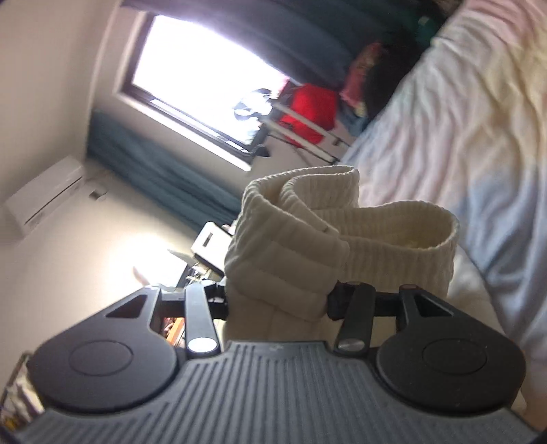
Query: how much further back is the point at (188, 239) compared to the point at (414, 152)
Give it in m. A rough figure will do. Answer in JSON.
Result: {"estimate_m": 1.8}
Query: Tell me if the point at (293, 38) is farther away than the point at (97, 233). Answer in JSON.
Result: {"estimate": false}
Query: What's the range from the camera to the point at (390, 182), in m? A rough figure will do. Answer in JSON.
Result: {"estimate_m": 0.4}
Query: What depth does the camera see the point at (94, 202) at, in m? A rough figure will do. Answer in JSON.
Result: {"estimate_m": 1.8}
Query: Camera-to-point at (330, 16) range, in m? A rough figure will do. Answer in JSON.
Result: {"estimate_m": 1.2}
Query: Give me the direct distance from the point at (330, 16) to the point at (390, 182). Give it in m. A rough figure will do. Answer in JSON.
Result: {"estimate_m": 1.4}
